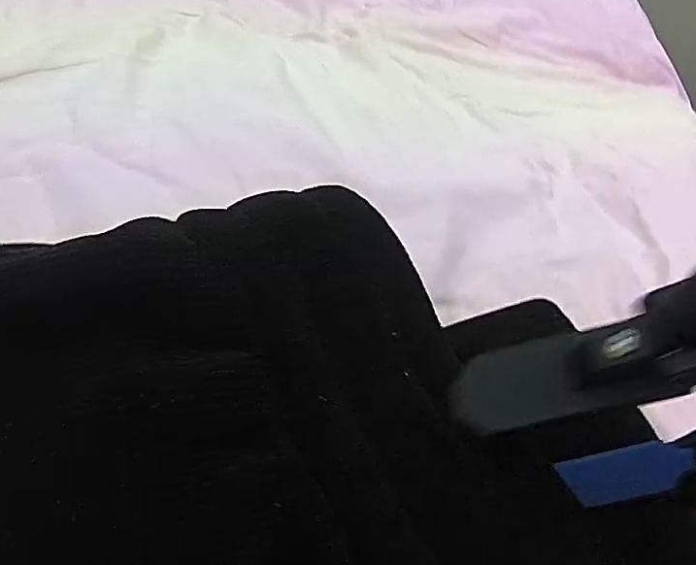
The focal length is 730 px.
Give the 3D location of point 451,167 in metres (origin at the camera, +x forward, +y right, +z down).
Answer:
(0.487, 0.072, -0.080)

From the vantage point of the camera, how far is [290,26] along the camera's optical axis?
23.78 inches

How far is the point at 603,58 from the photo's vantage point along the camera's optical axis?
0.82 m

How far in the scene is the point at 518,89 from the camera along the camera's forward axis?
2.171ft

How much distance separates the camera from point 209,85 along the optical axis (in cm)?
46.7

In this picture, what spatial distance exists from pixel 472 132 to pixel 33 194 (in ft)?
1.11

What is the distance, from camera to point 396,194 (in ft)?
1.42

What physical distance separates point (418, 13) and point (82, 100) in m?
0.43

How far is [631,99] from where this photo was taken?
0.76m

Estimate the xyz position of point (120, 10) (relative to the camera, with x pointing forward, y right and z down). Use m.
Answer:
(0.533, -0.175, -0.228)

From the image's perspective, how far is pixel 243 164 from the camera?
0.40 metres

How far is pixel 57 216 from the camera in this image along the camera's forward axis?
324mm

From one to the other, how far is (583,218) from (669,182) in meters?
0.16

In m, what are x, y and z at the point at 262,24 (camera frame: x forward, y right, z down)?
(0.589, -0.068, -0.225)

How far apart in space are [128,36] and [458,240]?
28.7 cm

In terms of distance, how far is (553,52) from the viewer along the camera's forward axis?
0.79m
